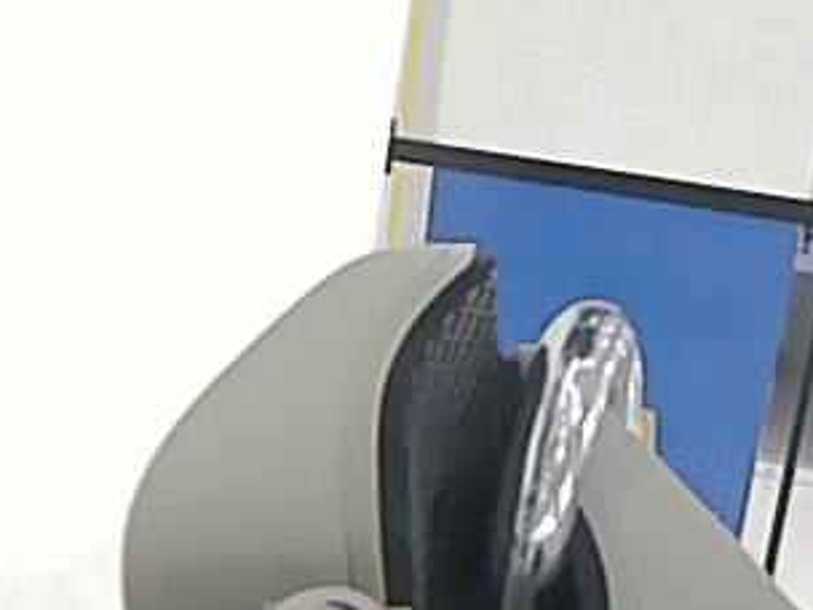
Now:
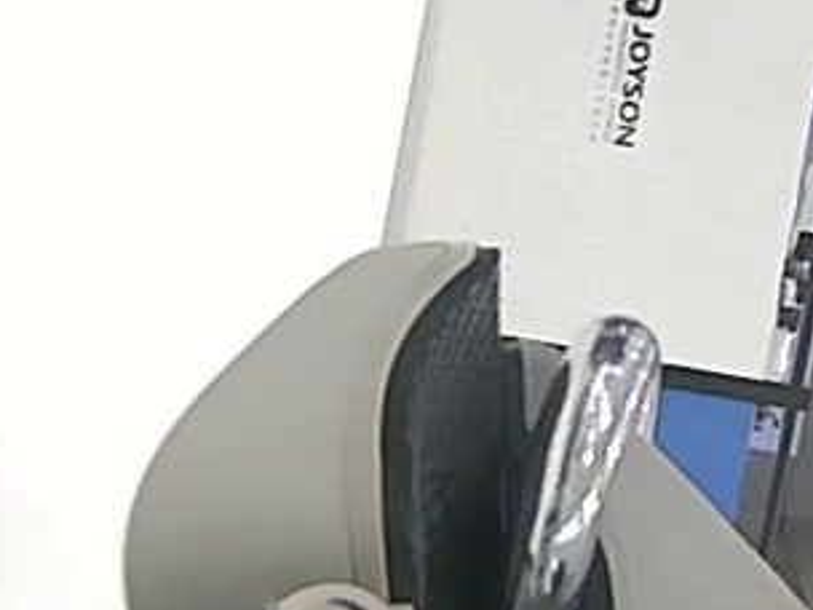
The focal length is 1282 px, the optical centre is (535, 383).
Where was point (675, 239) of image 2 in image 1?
[720, 57]
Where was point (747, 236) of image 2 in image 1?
[794, 52]
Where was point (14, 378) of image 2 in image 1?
[1, 204]
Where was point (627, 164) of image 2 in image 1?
out of view
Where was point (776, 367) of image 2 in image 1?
out of view
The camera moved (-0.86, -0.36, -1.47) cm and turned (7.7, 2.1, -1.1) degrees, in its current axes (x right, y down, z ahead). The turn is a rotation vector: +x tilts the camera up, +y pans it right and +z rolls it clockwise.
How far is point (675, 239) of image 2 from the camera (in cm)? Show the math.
Match in image 1: (720, 57)
Lens distortion: small
Without the rotation = (720, 57) rotated by (-7.7, -2.1, 1.1) degrees = (673, 240)
Parallax in x = 673 - 675 = -2 px, too small to triangulate
Depth by eye ≈ 305.8 cm
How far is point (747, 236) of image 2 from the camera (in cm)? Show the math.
Match in image 1: (794, 52)
Lens distortion: small
Without the rotation = (794, 52) rotated by (-7.7, -2.1, 1.1) degrees = (744, 237)
Parallax in x = 744 - 747 = -3 px, too small to triangulate
Depth by eye ≈ 304.0 cm
